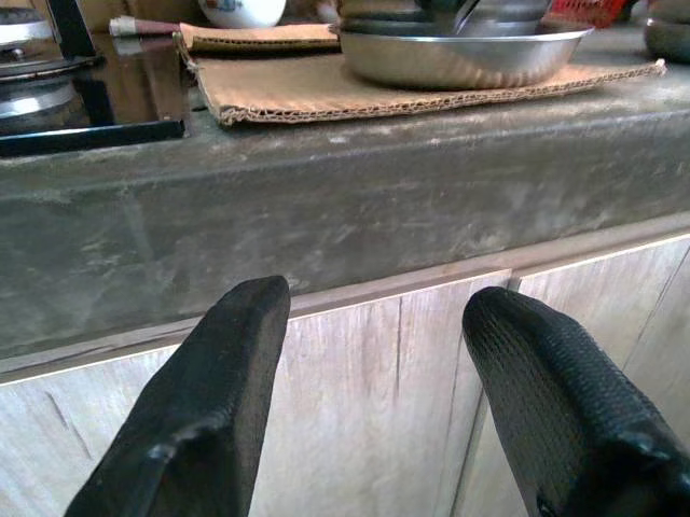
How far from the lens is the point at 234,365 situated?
65 millimetres

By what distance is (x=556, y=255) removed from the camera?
0.290 metres

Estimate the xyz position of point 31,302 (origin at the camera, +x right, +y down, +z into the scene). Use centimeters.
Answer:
(-13.9, 1.9, 19.0)

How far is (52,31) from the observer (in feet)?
1.193

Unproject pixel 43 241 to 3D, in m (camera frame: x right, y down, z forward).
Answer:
(-0.124, -0.007, 0.177)

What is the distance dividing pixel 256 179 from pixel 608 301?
286 mm

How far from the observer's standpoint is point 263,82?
28.6 centimetres

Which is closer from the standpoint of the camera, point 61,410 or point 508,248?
point 61,410

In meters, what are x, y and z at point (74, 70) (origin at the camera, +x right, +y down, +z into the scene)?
(-0.223, -0.153, 0.354)

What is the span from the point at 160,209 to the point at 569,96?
24.7 cm

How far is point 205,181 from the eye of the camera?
0.608ft

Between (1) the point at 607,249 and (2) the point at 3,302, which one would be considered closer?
(2) the point at 3,302

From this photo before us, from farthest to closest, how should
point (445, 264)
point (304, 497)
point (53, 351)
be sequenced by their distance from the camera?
point (304, 497)
point (445, 264)
point (53, 351)

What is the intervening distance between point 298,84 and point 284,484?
0.959ft

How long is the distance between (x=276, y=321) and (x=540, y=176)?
20.6cm

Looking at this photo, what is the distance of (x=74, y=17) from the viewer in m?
0.330

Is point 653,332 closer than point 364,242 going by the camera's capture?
No

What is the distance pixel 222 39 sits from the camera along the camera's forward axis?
14.19 inches

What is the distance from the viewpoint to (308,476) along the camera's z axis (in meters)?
0.342

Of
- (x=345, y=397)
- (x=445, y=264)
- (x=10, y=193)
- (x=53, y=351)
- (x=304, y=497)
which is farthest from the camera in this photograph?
(x=304, y=497)

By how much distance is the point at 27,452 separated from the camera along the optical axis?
23.9 centimetres

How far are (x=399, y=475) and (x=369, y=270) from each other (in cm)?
23.8

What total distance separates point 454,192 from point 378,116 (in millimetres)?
56
